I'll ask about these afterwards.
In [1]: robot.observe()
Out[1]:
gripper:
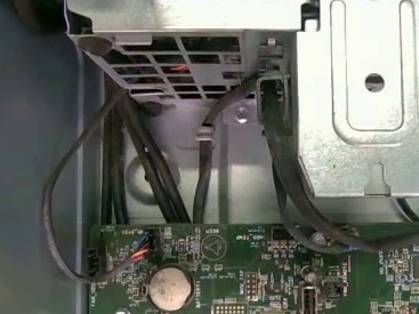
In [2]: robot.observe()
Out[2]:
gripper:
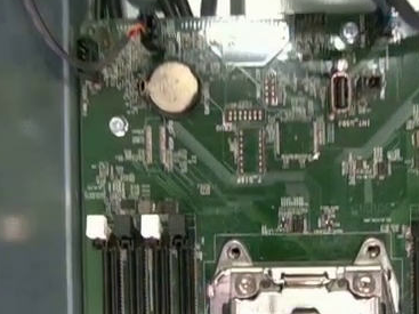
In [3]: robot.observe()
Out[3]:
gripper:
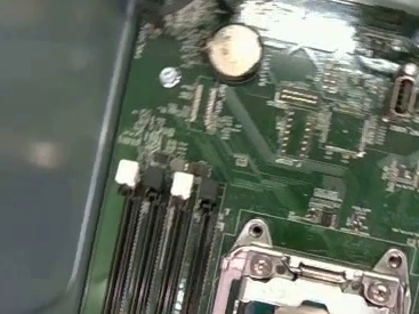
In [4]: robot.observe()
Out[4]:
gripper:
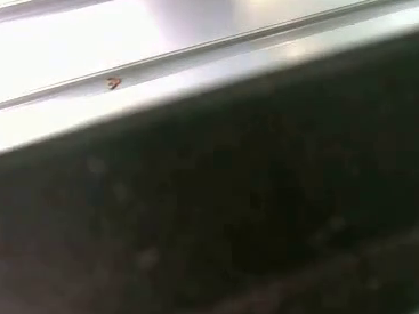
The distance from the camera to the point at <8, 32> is 0.204 m.
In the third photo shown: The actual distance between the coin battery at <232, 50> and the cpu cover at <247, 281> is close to 0.088 m.
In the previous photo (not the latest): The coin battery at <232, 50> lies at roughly 0.177 m from the camera.
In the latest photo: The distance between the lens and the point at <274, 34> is 0.210 m.
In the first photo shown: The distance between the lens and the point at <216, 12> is 0.149 m.
